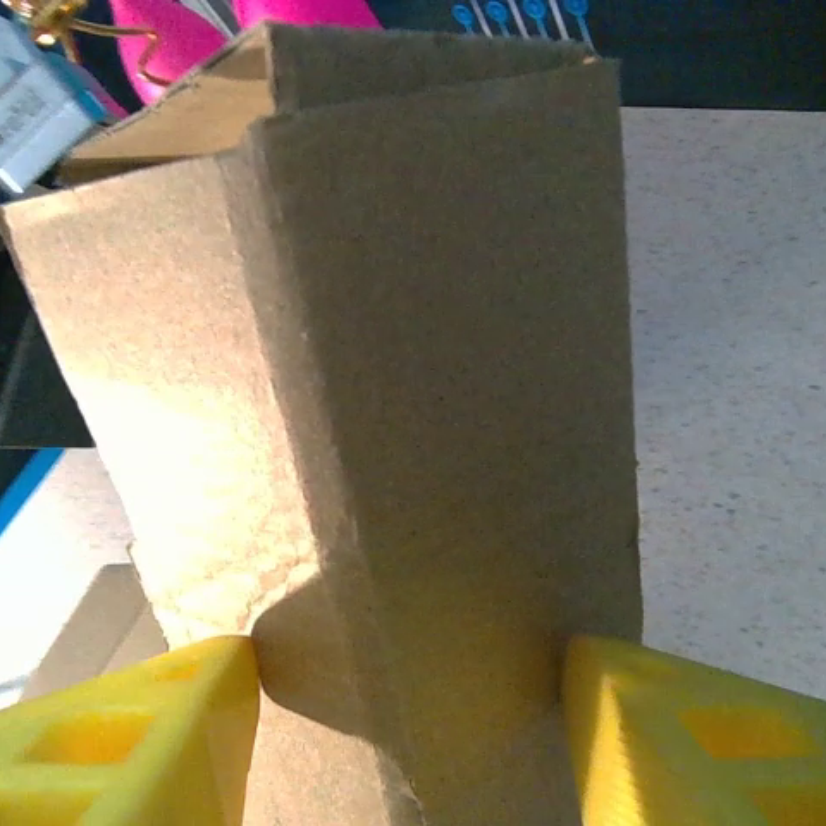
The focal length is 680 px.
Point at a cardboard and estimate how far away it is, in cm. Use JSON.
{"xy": [336, 326], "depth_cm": 6.7}
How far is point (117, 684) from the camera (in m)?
0.076
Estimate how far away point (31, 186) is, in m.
0.214
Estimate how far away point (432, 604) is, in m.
0.079
